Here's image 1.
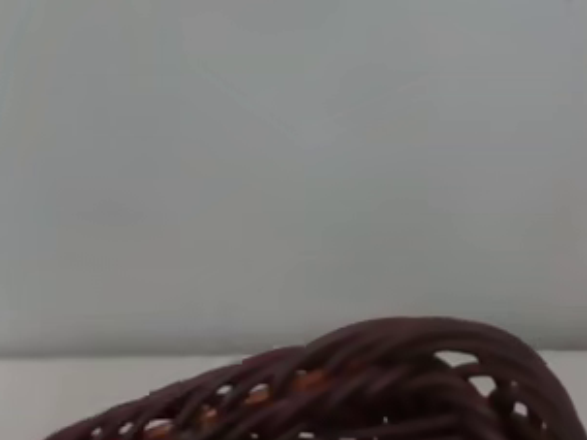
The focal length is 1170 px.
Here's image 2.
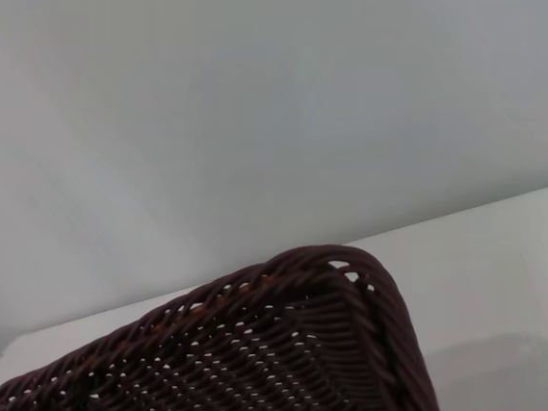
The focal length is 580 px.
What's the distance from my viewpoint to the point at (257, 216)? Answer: The camera is 0.536 m from the point at (257, 216).
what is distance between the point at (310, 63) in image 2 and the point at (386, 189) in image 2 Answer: It's about 0.135 m.
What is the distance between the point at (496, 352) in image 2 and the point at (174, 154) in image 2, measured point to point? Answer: About 0.290 m, straight-line.
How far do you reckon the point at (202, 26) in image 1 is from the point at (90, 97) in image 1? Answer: Approximately 0.058 m.
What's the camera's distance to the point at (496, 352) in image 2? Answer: Close to 0.352 m.
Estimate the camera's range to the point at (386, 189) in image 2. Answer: I'd estimate 0.496 m.
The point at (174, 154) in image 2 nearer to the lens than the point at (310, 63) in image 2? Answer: no
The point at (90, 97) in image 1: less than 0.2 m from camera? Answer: no
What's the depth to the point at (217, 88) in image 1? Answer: 0.413 m.
